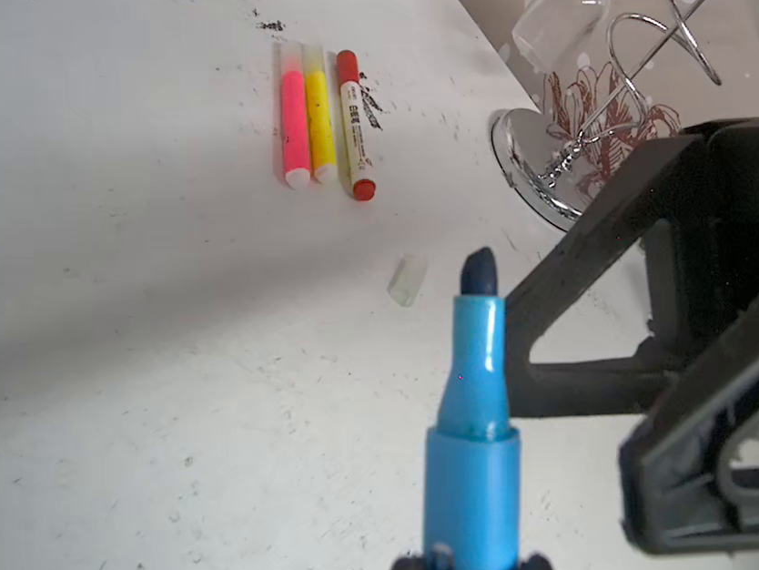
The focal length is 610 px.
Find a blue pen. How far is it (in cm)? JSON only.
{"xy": [473, 441], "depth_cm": 8.8}
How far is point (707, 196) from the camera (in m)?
0.151
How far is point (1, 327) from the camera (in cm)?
24.5
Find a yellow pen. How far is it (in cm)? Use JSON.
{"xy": [321, 137], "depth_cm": 42.2}
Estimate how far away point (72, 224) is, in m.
0.289
